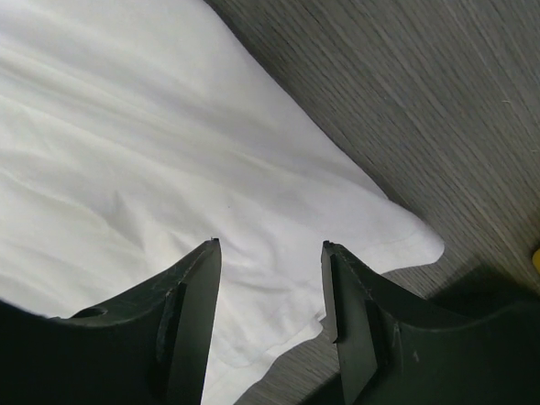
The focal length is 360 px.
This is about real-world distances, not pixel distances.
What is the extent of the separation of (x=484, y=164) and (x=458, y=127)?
0.031m

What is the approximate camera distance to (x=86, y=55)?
16.2cm

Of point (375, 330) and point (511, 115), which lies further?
point (511, 115)

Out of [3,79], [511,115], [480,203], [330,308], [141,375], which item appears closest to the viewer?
[141,375]

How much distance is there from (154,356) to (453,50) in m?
0.192

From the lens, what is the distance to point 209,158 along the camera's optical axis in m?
0.188

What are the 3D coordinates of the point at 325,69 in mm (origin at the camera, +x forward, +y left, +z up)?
(176, -28, 66)

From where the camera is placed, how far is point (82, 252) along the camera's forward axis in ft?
0.663

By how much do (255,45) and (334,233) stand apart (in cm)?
11.1

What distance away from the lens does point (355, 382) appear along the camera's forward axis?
9.4 centimetres

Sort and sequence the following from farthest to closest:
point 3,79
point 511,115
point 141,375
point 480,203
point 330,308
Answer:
point 480,203 → point 511,115 → point 3,79 → point 330,308 → point 141,375

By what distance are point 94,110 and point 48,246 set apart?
0.269 feet

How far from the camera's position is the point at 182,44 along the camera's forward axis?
165 mm

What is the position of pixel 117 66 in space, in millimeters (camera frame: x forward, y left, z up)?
(166, 70, 62)

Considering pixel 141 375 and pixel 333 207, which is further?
pixel 333 207

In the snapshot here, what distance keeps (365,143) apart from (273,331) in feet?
0.450

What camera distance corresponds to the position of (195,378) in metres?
0.106

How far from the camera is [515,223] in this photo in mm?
228

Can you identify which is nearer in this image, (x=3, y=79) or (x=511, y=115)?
(x=3, y=79)

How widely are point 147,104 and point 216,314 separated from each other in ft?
0.441

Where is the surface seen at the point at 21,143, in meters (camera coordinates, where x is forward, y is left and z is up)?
(0.174, 0.119, 0.028)

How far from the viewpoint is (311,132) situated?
0.188 metres

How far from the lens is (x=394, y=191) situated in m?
0.208
